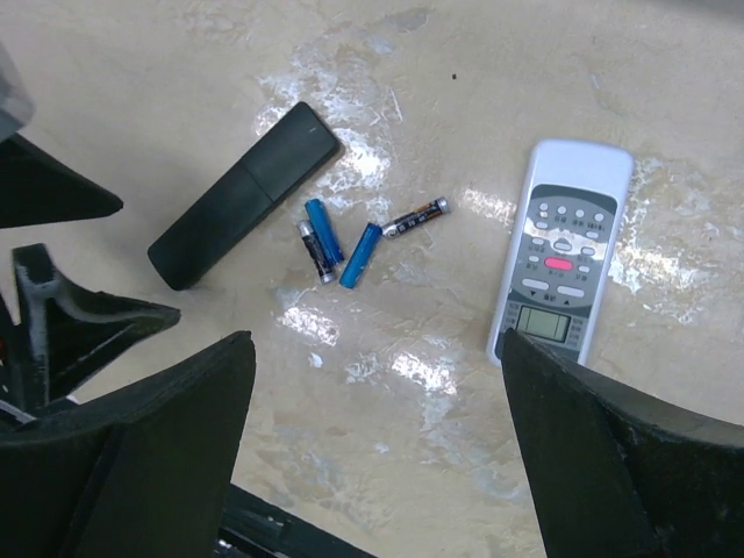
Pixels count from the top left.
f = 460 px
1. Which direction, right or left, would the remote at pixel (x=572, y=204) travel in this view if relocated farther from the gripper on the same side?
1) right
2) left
1) right
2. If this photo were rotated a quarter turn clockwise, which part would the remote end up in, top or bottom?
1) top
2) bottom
2) bottom
